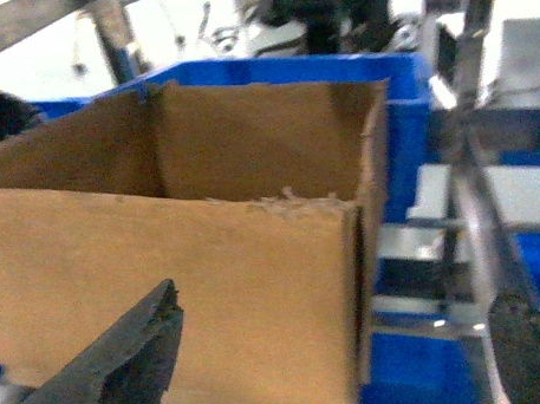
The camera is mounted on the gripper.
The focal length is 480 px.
The distance separating the box at (62,221) from the fingertips is 0.267 metres.
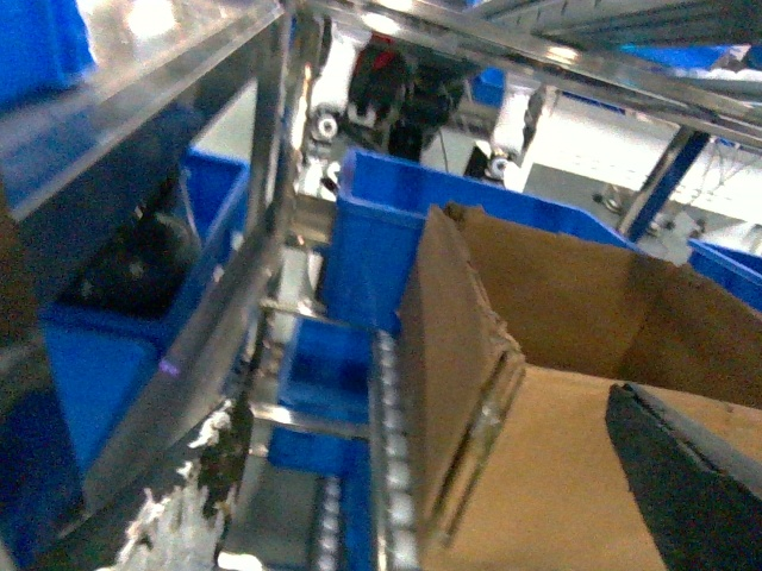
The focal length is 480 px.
The distance separating the box at (504,427) from the fingertips is 0.192 metres.
